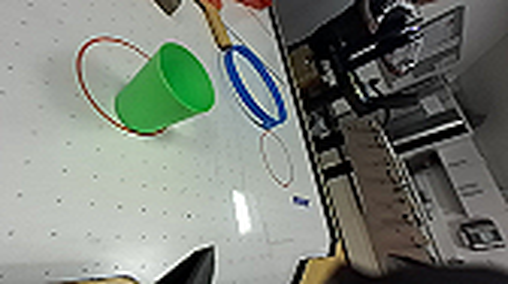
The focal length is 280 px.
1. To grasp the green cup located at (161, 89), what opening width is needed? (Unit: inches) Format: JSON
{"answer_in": 2.3}
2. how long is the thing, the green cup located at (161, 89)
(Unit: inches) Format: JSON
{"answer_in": 3.9}
